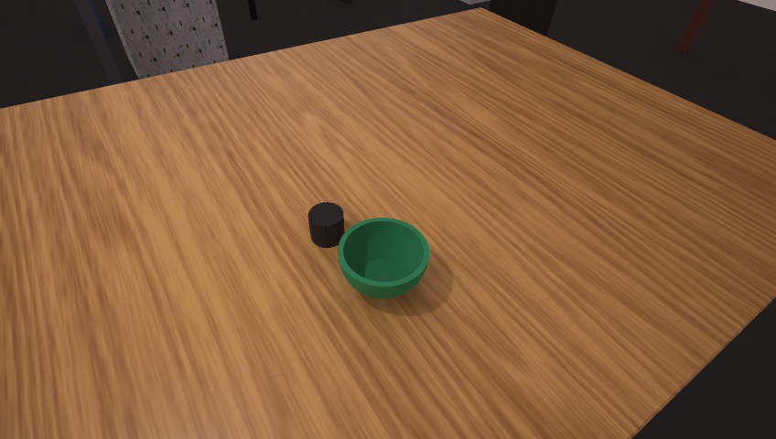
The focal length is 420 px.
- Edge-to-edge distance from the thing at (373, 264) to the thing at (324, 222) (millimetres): 24
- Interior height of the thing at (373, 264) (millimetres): 38
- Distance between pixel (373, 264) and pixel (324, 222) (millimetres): 63
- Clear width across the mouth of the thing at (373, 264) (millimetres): 71
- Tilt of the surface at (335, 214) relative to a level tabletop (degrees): 0
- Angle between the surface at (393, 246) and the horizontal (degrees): 59
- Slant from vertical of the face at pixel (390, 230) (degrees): 8
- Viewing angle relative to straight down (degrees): 46
